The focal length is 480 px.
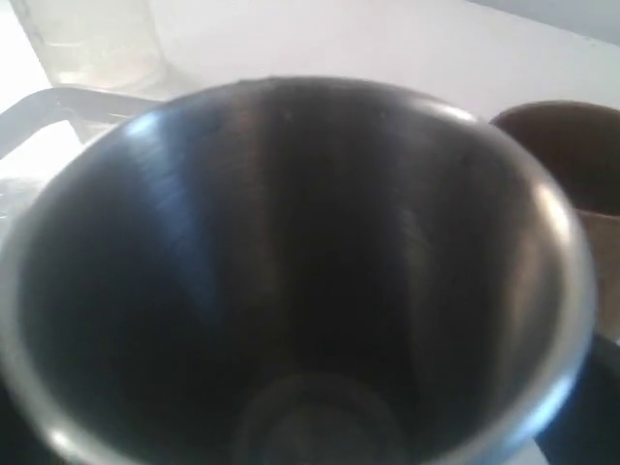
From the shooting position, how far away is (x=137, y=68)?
1.267 feet

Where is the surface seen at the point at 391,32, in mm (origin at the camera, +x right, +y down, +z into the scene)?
(76, -163, 436)

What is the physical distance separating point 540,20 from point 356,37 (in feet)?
0.590

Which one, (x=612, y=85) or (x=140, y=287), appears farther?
(x=612, y=85)

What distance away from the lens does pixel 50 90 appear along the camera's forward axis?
36.2cm

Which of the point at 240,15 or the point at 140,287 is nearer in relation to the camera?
the point at 140,287

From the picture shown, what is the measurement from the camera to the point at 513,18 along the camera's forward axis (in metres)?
0.447

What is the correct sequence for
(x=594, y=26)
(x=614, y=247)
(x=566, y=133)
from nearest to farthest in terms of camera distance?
(x=614, y=247) → (x=566, y=133) → (x=594, y=26)

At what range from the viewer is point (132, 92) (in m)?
0.371

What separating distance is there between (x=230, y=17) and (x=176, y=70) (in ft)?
0.380

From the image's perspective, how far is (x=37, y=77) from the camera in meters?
0.394

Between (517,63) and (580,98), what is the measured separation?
0.210 feet

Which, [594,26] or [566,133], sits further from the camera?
[594,26]

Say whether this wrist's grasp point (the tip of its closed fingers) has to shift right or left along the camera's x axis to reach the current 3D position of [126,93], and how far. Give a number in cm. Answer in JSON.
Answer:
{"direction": "left", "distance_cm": 14.0}

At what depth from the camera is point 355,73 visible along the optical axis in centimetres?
38.1

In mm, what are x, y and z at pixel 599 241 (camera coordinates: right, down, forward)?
(88, 9, 145)

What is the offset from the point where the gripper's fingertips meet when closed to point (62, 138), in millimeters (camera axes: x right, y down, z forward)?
(-167, -84, 204)

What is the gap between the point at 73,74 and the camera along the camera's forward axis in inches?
14.51

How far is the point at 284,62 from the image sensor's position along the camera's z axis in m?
0.399

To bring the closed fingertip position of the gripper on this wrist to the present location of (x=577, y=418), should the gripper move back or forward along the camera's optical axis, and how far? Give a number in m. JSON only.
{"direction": "back", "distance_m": 0.047}

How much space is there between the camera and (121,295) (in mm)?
98

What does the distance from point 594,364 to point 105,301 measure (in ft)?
0.294

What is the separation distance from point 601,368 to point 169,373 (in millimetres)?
91

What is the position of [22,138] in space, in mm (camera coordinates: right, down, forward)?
(-193, -50, 326)

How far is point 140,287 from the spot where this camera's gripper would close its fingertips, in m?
0.045

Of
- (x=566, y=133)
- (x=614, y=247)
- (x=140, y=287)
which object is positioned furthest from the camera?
(x=566, y=133)

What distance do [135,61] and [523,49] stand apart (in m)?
0.316
